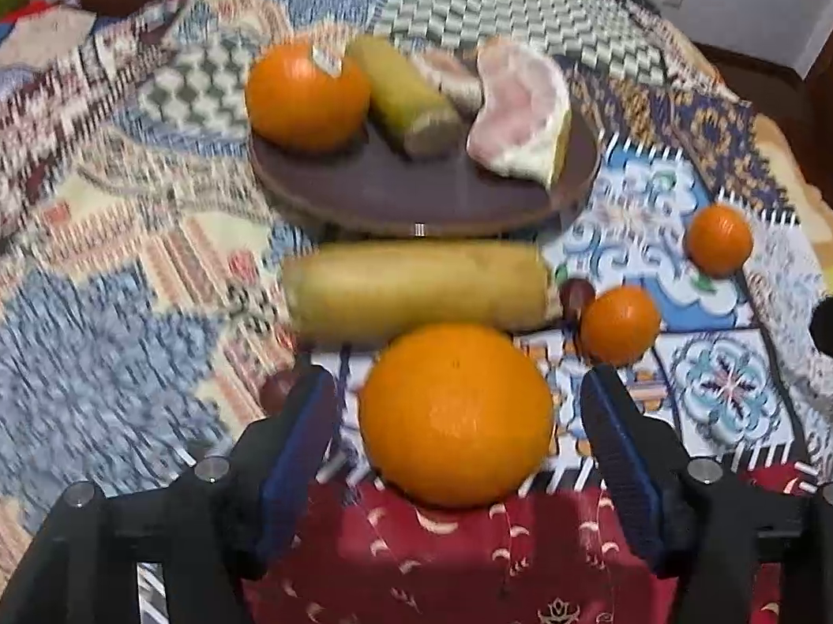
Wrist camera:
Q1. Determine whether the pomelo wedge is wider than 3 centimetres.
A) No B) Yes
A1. B)

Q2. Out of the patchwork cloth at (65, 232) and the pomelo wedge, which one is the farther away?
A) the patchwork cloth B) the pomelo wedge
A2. B)

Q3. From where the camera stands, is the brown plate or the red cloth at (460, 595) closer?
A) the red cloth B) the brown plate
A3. A)

